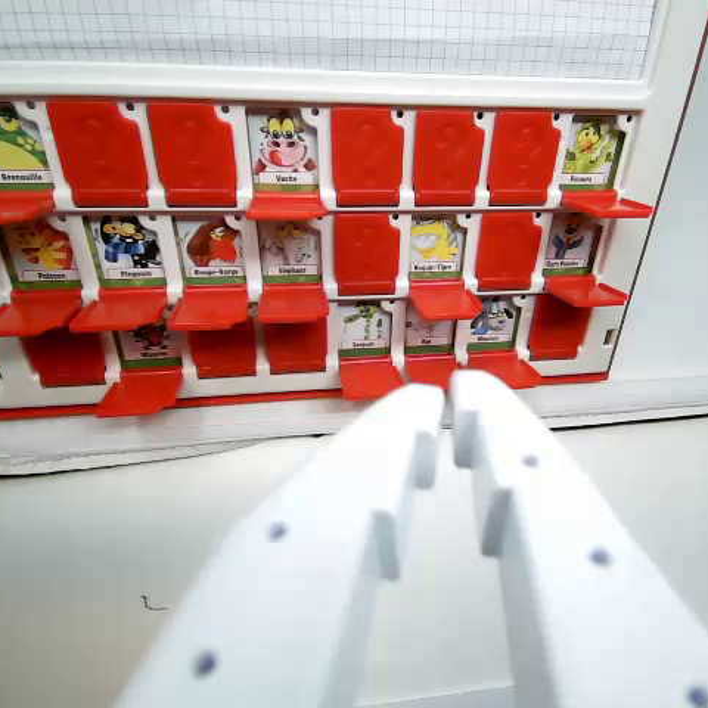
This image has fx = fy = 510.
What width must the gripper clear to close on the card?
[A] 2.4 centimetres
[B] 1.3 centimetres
[A] 2.4 centimetres

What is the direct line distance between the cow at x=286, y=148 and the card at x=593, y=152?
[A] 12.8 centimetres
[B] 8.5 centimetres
[A] 12.8 centimetres

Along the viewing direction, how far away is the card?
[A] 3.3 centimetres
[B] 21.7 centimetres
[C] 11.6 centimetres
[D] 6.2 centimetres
[B] 21.7 centimetres

